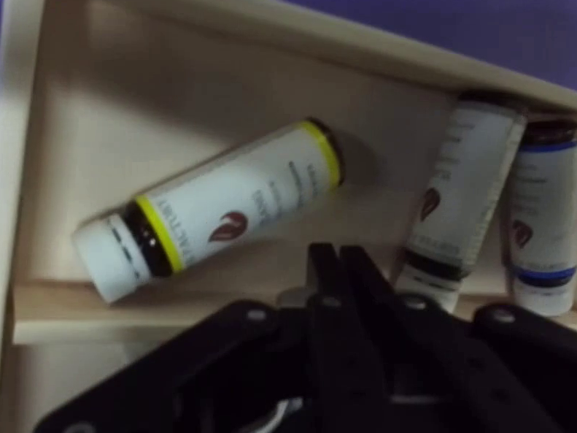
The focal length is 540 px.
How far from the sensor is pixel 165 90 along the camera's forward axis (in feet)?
0.489

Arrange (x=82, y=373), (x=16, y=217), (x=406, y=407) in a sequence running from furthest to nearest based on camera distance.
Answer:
(x=82, y=373) → (x=16, y=217) → (x=406, y=407)

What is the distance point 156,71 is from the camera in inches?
5.77

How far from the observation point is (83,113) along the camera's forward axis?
0.459 ft

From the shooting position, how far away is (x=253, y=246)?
0.575ft

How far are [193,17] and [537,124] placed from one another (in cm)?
13.7

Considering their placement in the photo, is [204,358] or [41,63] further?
[41,63]

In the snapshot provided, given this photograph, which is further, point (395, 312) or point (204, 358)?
point (395, 312)

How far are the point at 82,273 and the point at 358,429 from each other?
0.330ft

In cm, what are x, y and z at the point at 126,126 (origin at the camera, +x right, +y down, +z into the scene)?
(-4.5, -2.5, 14.6)

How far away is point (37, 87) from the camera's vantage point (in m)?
0.133

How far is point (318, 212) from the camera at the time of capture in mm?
184

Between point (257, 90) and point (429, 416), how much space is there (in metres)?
0.105

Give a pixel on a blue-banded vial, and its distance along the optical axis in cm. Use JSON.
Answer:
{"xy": [545, 211], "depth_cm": 21.5}

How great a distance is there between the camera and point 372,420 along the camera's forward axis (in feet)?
0.266

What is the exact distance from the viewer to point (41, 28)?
0.130m

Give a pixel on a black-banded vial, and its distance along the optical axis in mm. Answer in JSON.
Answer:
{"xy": [457, 189], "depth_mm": 192}

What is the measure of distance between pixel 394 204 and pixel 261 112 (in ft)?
0.209

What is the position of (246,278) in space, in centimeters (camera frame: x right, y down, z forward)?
(-1.4, 2.1, 17.7)

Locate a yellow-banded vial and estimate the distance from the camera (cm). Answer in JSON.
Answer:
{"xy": [239, 199], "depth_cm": 15.0}
